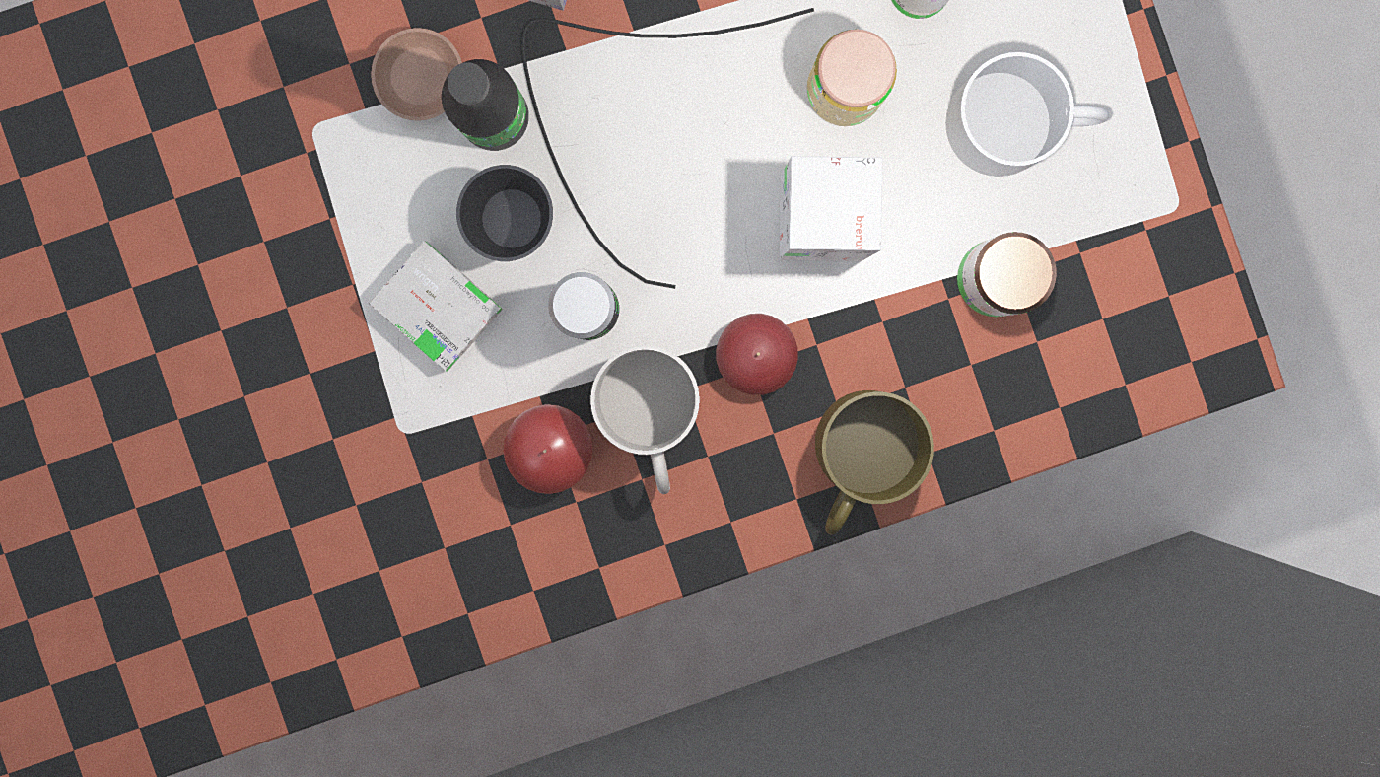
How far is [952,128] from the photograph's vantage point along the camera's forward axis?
1.878m

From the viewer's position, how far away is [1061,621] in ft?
7.579

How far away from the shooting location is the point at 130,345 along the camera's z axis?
1.924 m

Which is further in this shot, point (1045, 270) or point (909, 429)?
point (909, 429)

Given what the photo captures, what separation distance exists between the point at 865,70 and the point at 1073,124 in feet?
0.709

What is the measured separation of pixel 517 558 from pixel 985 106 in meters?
0.555

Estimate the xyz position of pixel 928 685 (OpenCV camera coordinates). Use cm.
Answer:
(23.4, 29.2, 221.0)

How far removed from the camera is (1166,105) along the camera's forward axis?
75.68 inches

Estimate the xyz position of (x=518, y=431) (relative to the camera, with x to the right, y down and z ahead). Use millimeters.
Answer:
(-142, 36, 1867)

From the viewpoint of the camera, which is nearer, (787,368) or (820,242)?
(820,242)

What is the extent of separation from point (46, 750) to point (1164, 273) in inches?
40.99

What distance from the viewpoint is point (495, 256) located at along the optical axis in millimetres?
1847

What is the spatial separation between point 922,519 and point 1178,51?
617 millimetres

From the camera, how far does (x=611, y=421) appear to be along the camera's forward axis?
1.921 meters

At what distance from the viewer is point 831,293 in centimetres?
192.4

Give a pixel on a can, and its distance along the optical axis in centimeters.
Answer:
[1006, 274], 180.2 centimeters

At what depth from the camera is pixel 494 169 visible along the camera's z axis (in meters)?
1.845
